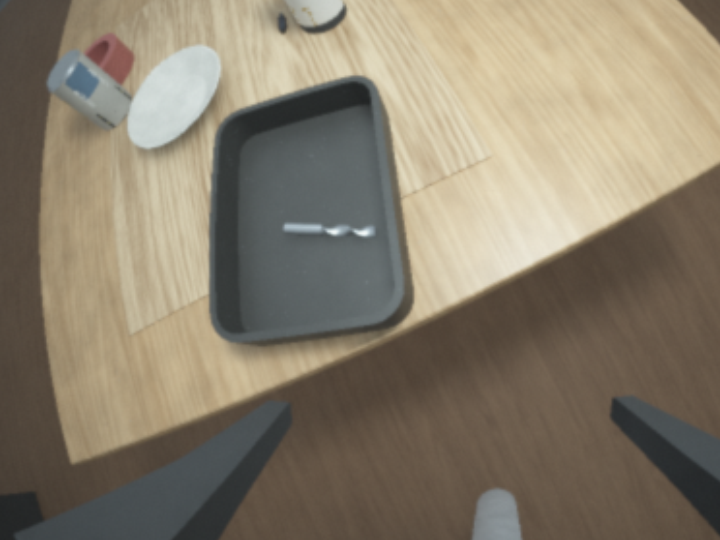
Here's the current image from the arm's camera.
Input: In the actual world, the tray at (x=306, y=182) is how far from the surface at (x=240, y=31)?
A) 5 centimeters B) 8 centimeters C) 27 centimeters D) 15 centimeters
Output: C) 27 centimeters
Input: Checking: how far is the tray at (x=306, y=182) from my camera right now?
A) 19 centimeters B) 41 centimeters
Output: B) 41 centimeters
Input: Could you tell me how far apart the can at (x=90, y=90) and the surface at (x=709, y=254) really are?
A) 658 centimeters B) 220 centimeters C) 128 centimeters D) 381 centimeters
Output: C) 128 centimeters
Input: I want to know how far the surface at (x=53, y=198) is from the surface at (x=35, y=390).
A) 224 centimeters B) 77 centimeters C) 132 centimeters
Output: C) 132 centimeters
Input: Tell me how far into the scene the can at (x=90, y=90) sits, measured from the camera.
A) 46 centimeters B) 198 centimeters C) 95 centimeters
Output: A) 46 centimeters
Input: Give the depth of the surface at (x=240, y=31) relative to the camera.
A) 50 centimeters B) 27 centimeters C) 94 centimeters D) 14 centimeters
Output: A) 50 centimeters
